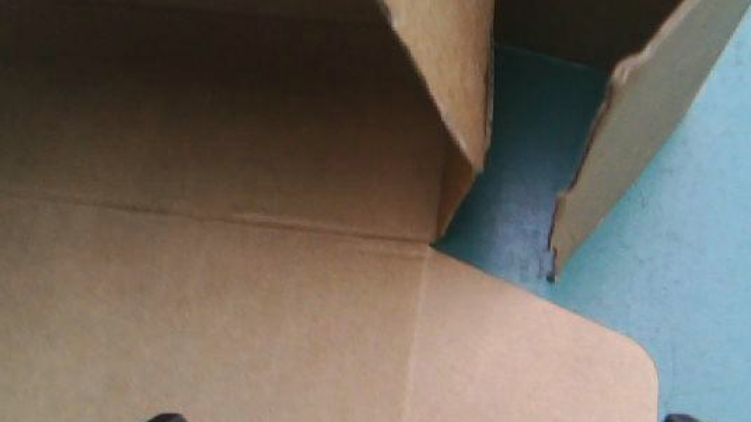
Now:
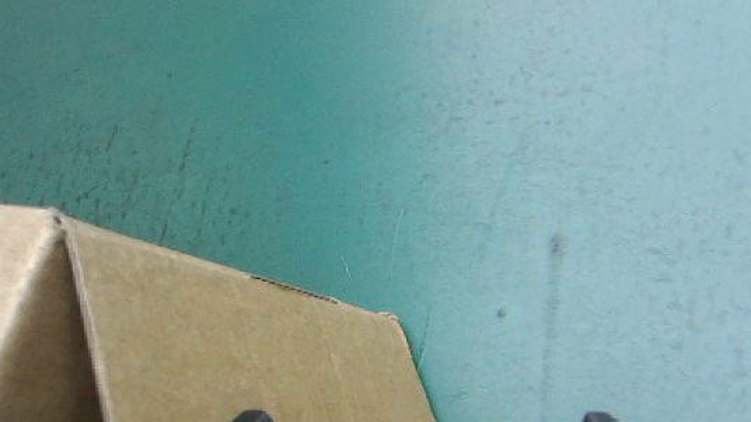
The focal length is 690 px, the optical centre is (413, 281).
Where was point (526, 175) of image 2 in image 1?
out of view
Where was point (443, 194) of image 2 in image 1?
out of view
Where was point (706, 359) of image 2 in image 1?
[713, 79]
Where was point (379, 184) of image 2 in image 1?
out of view
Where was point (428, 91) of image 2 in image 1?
out of view
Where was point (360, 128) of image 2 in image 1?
out of view
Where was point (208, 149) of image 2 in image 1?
out of view
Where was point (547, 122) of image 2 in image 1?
out of view
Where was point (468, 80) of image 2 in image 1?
out of view
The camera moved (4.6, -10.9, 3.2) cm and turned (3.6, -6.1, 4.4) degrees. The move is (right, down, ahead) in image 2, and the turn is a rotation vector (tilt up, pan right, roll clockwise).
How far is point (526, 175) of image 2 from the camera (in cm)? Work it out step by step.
Same point in image 1: out of view, so can't triangulate
Depth: about 29.7 cm
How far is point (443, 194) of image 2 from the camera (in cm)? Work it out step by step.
Same point in image 1: out of view, so can't triangulate
Depth: about 30.4 cm
